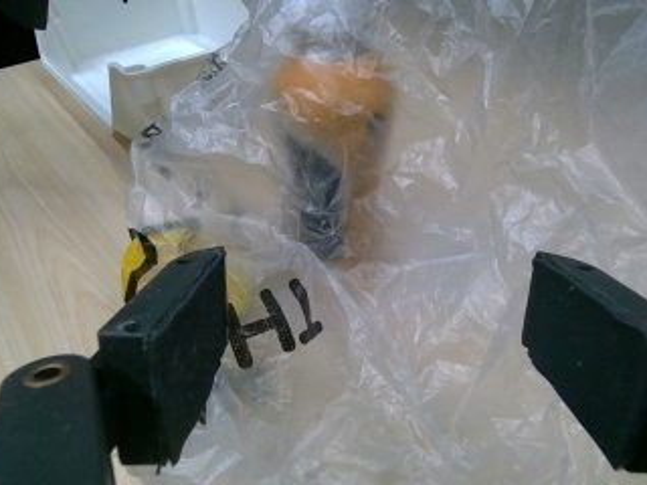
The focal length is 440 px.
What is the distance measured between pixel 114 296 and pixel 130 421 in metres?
0.238

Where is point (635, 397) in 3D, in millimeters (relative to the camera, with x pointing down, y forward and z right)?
(25, 69, 50)

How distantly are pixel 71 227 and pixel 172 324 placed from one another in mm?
311

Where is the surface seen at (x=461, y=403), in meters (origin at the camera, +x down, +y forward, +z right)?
(0.079, 0.213, 0.068)

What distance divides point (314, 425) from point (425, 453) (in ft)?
0.176

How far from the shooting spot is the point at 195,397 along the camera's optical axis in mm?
80

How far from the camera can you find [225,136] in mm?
206

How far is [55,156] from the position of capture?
0.409 metres

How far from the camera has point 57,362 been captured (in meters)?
0.064

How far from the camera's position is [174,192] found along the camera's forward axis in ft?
0.687

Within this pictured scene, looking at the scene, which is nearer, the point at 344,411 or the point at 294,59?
the point at 294,59

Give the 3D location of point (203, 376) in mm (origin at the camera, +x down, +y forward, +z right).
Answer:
(26, 85, -23)

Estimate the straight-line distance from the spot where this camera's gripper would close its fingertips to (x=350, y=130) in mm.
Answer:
101

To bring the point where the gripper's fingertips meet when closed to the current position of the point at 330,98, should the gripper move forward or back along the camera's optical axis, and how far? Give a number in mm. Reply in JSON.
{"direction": "forward", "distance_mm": 77}

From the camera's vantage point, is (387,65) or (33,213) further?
(33,213)

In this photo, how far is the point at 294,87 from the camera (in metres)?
0.191

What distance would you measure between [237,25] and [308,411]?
48.2cm

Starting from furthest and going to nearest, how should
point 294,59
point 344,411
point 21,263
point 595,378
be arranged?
1. point 21,263
2. point 344,411
3. point 294,59
4. point 595,378

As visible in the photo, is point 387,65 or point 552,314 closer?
point 552,314

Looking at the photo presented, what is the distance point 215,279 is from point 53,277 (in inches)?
10.17

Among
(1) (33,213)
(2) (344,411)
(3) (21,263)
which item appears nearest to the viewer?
(2) (344,411)

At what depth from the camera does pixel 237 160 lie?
204 millimetres

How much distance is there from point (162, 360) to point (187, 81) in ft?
1.134

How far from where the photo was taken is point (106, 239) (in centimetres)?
32.1

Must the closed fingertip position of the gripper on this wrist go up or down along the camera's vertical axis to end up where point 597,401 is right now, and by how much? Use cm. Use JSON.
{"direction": "down", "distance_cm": 2.2}

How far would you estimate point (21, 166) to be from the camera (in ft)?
1.306

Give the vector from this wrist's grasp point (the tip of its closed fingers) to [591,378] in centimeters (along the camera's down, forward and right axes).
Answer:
(1.9, -3.3, 3.8)
